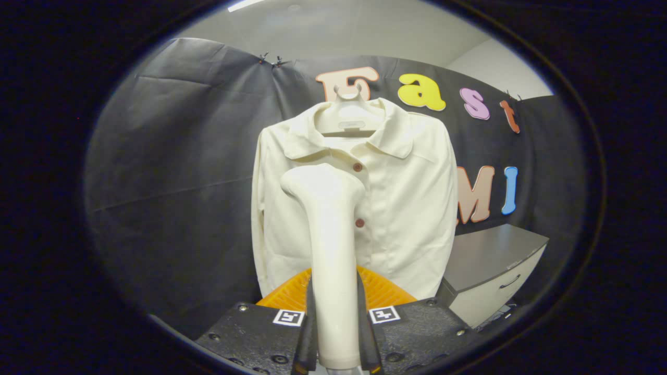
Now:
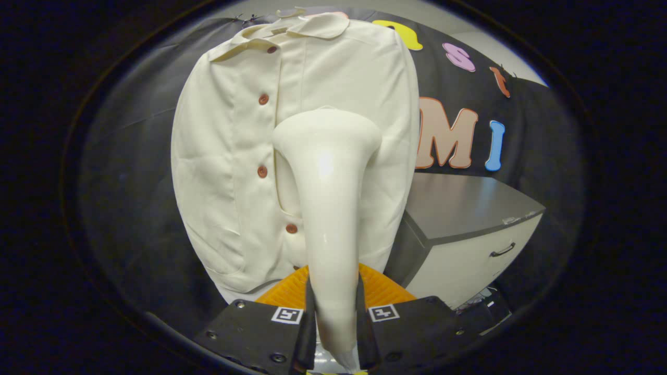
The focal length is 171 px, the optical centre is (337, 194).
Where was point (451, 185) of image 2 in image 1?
[473, 242]
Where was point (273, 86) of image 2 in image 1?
[367, 213]
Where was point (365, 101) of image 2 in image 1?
[428, 222]
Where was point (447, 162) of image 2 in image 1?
[469, 219]
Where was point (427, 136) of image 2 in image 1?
[452, 199]
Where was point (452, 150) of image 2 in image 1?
[473, 208]
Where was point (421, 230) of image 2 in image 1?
[452, 286]
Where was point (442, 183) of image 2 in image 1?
[466, 243]
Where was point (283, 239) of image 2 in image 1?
hidden
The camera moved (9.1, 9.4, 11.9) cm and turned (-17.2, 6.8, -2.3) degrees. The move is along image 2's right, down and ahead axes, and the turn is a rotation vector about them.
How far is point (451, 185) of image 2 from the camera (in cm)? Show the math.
Match in image 1: (473, 242)
Lens distortion: too large to triangulate
Depth by eye ~ 36.4 cm
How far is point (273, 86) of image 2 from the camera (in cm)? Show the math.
Match in image 1: (367, 213)
Lens distortion: too large to triangulate
Depth by eye ~ 15.0 cm
